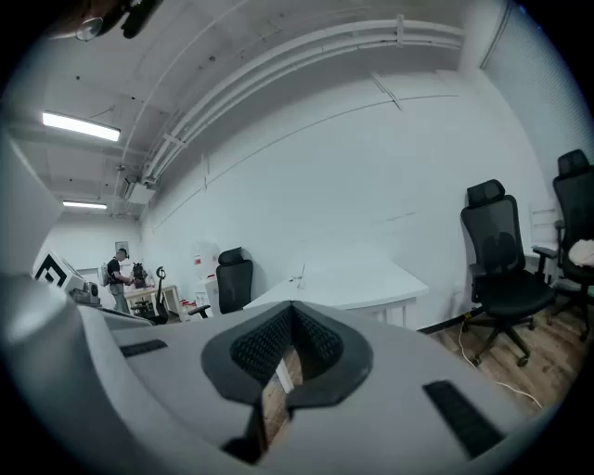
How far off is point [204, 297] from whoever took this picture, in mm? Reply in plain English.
Along the camera's viewing axis, point [204, 297] is 1379 mm out.
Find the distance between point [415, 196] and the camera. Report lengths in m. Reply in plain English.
From the lens, point [415, 196] is about 0.901 m away.
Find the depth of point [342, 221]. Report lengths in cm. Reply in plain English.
Relative to the camera, point [342, 221] sits at a depth of 112.9 cm.
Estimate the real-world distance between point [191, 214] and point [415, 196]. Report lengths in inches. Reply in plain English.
Measured in 3D, the distance from point [191, 214] to point [415, 196] is 112.4 in.
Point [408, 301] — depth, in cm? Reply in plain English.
In camera coordinates, point [408, 301] has a depth of 45.9 cm.
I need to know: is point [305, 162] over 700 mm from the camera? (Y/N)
Y
